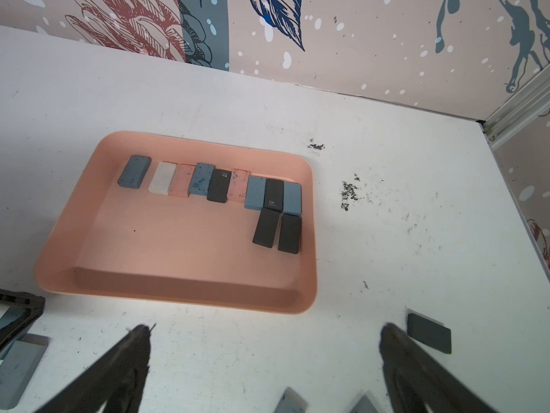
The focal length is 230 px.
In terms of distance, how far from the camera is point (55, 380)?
0.203 meters

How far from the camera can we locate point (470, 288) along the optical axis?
1.022 ft

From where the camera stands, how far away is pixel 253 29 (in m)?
0.412

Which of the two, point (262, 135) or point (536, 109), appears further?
point (536, 109)

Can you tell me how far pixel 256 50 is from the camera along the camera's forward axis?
17.21 inches

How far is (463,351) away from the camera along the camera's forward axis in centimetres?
27.5

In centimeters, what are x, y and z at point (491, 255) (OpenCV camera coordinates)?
(30.6, 6.4, 34.0)

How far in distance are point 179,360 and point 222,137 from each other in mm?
280

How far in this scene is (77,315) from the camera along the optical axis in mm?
227

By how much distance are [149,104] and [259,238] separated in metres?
0.283

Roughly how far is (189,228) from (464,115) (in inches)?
23.40

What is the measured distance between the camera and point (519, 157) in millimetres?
468

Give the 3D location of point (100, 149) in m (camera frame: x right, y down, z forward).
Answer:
(-0.214, -0.065, 0.274)

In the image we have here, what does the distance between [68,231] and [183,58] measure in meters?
0.376

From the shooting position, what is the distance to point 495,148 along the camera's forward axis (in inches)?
20.41

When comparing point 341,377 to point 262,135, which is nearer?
point 341,377

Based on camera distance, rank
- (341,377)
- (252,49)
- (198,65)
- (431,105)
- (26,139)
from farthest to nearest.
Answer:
(431,105), (198,65), (252,49), (26,139), (341,377)
